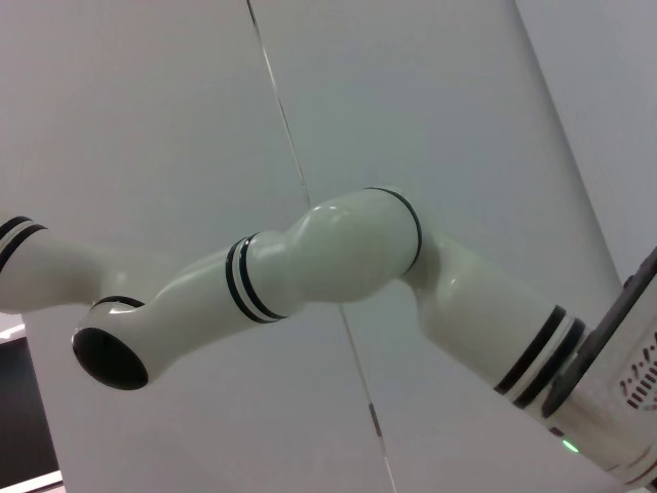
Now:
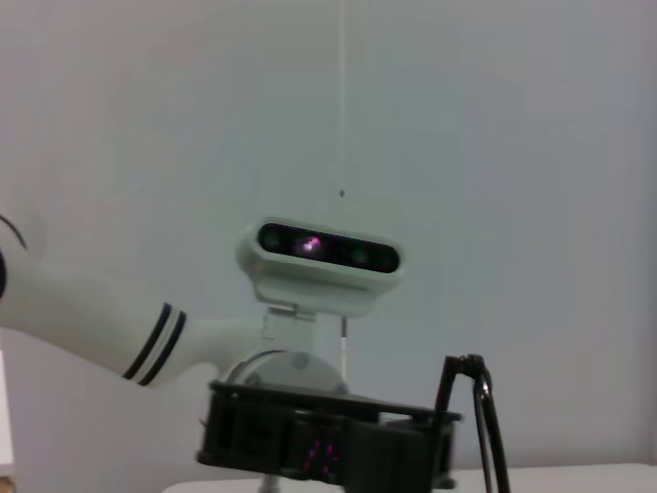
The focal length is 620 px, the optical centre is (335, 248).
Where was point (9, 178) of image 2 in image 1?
[67, 370]
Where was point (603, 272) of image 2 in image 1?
[587, 311]
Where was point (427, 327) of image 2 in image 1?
[457, 400]
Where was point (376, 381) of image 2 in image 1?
[428, 464]
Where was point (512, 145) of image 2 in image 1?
[475, 228]
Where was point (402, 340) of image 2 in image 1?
[440, 418]
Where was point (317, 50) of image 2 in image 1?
[299, 198]
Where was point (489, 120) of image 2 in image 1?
[449, 214]
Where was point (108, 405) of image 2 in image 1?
out of view
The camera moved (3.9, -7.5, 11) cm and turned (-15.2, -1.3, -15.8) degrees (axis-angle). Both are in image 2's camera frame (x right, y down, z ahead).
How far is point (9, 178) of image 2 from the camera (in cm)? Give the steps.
In image 1: (67, 370)
Lens distortion: small
Corrected for the turn = (67, 370) rotated by (15.2, 1.3, 15.8) degrees = (83, 131)
Disparity in x = 83 - 9 = 74 px
Pixels from centre = 83 - 335 = -252 px
Depth = (focal length × move right - pixels from centre × move ahead) / disparity = (620 × 3.9 - (-252) × 11) / 74 = (2418 - (-2772)) / 74 = 5190 / 74 = 70.1 cm
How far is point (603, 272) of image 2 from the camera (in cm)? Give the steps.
In image 1: (587, 311)
Lens distortion: small
Corrected for the turn = (587, 311) rotated by (15.2, 1.3, 15.8) degrees = (598, 216)
Disparity in y = 216 - 272 = -56 px
Pixels from centre = 216 - 248 = -32 px
Depth = (focal length × move down - pixels from centre × move ahead) / disparity = (620 × (-7.5) - (-32) × 11) / (-56) = (-4650 - (-352)) / (-56) = -4298 / (-56) = 76.8 cm
